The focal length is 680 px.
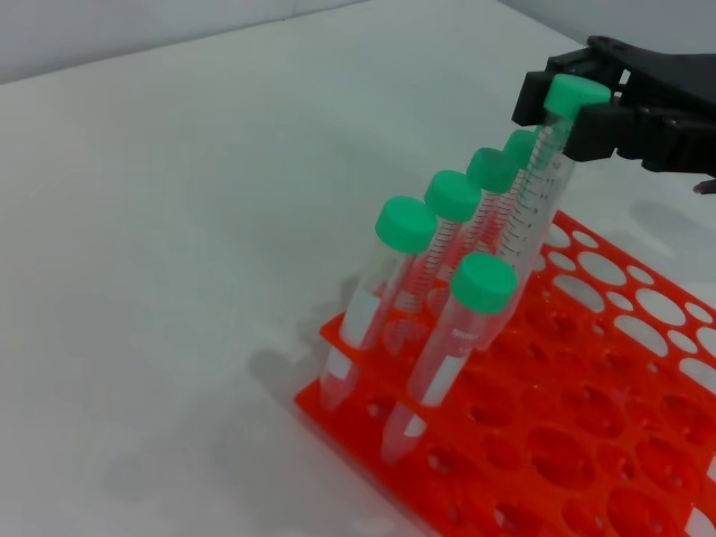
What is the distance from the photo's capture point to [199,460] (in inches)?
10.85

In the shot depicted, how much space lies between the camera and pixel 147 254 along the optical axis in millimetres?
353

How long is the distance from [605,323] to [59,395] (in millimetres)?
272

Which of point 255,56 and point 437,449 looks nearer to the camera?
point 437,449

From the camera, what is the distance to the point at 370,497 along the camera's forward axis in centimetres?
28.6

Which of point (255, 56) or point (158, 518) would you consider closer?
point (158, 518)

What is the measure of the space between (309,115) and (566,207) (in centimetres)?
21.0

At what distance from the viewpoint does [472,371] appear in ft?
0.944

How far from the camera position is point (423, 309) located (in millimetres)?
309

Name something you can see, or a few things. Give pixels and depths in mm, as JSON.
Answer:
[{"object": "rack", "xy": [627, 448], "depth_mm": 293}]

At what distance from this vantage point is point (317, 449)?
0.296 meters

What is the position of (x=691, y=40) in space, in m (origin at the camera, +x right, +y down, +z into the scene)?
(0.406, -0.275, 0.818)

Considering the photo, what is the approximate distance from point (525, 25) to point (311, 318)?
25.33 inches

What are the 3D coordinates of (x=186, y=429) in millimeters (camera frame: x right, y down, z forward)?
(-68, 66, 284)

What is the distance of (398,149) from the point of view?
0.515m

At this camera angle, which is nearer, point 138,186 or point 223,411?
point 223,411

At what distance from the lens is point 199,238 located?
374mm

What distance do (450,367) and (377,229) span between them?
5.7 centimetres
